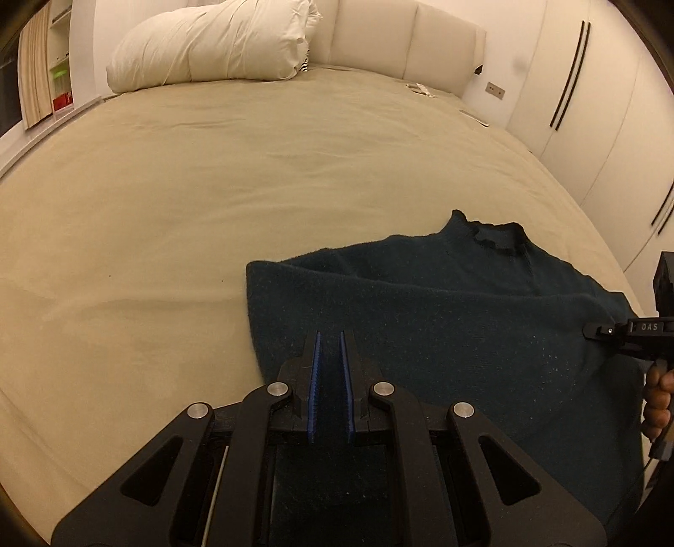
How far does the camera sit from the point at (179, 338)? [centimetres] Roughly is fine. Roughly 13 cm
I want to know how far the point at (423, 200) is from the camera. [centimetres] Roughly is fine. Roughly 28 cm
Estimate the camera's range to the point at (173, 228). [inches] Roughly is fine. Roughly 7 in
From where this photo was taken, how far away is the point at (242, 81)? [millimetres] Roughly 611 mm
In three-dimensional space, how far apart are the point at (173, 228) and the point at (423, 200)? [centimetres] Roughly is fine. Roughly 25 cm
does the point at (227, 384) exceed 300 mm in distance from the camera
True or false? False
